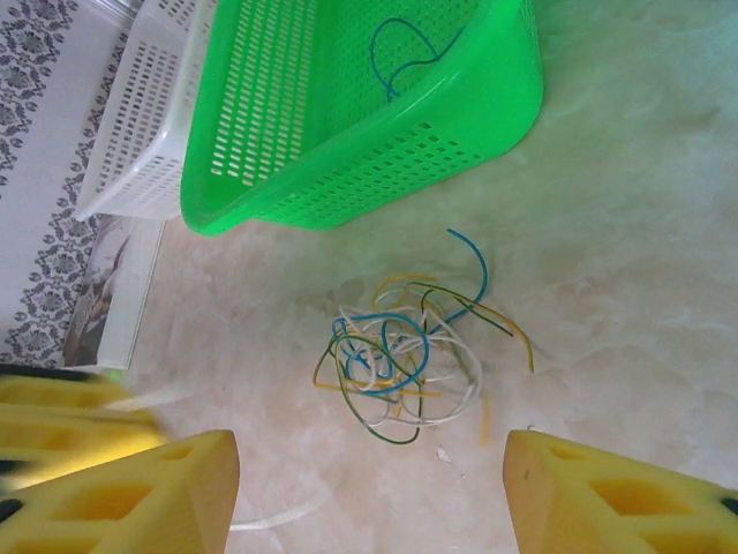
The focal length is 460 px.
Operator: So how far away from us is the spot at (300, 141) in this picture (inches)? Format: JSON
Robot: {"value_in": 15.2}
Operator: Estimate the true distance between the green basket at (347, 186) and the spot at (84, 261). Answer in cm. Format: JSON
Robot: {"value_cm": 62.5}
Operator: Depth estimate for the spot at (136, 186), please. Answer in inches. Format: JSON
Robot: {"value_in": 17.4}
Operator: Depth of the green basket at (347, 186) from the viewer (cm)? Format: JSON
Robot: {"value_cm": 26.0}
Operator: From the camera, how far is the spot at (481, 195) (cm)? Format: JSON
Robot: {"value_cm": 26.0}
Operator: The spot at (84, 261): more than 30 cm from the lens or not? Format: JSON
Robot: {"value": true}
